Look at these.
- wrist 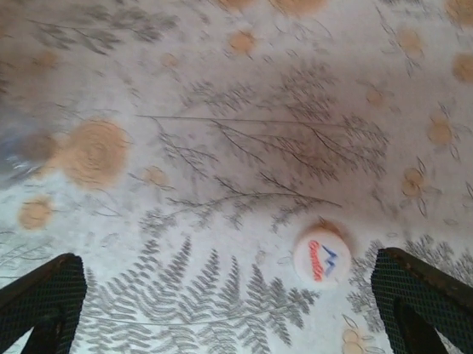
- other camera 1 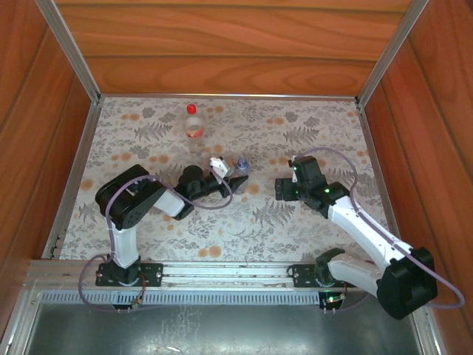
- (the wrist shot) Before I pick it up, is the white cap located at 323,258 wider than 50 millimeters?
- no
